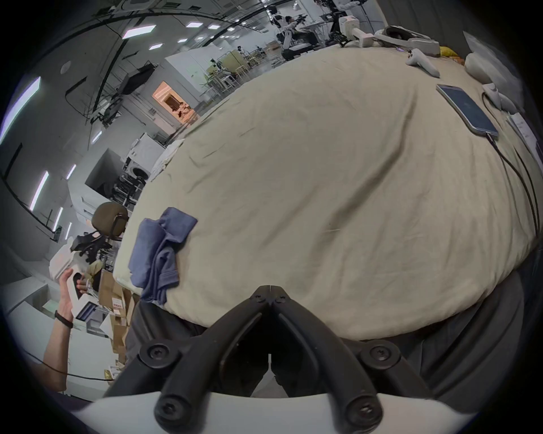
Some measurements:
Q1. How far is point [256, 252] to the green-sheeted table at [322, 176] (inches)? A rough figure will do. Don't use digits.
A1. five inches

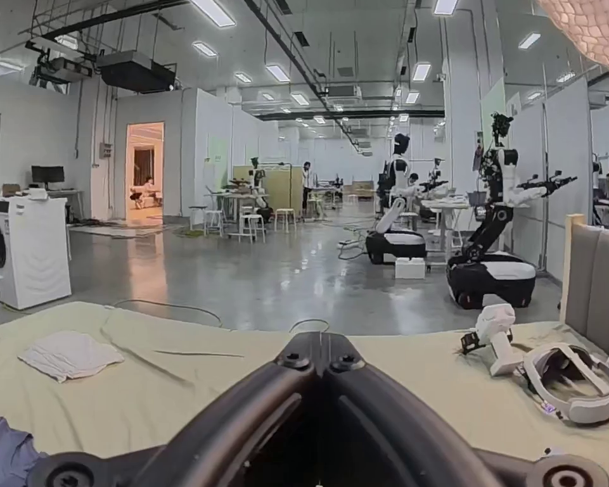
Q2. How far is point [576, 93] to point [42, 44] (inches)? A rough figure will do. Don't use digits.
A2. three hundred thirty-two inches

